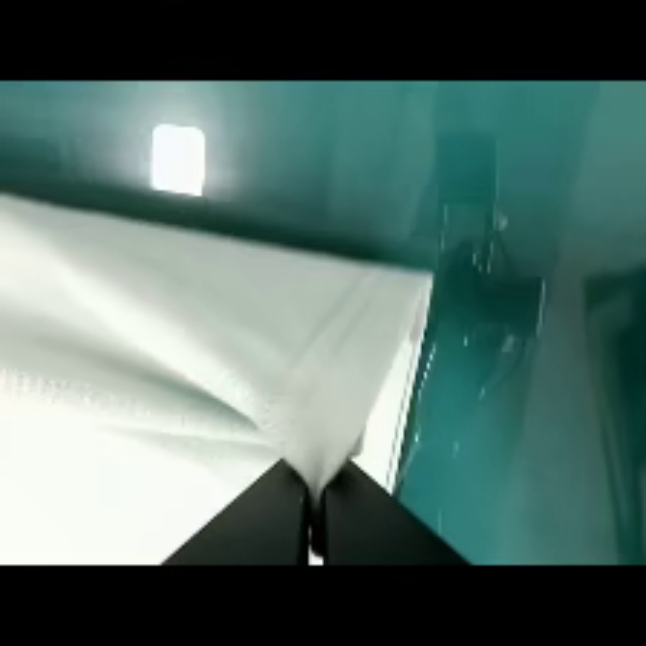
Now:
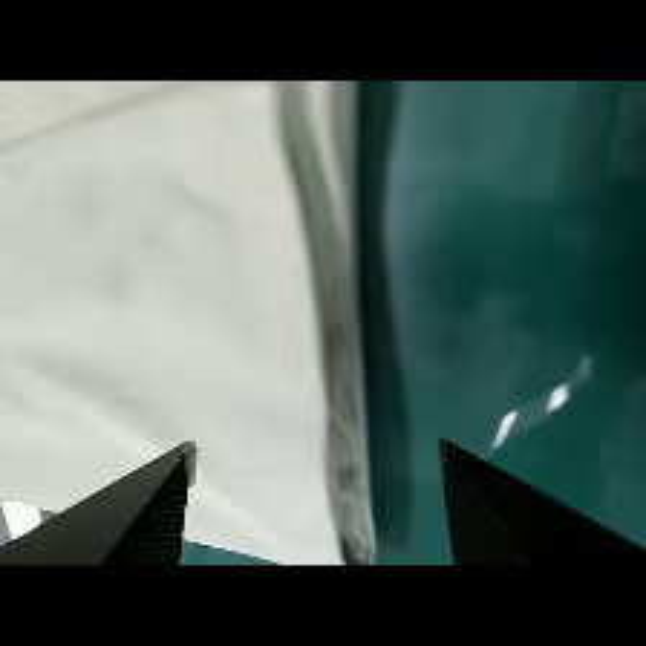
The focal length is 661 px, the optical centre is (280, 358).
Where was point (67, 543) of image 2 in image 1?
on the gripper
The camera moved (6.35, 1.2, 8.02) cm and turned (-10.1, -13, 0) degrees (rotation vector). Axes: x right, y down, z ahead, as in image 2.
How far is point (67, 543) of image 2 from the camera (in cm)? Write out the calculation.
Match in image 1: it moves with the camera, so can't triangulate
Depth by eye ≈ 11.1 cm
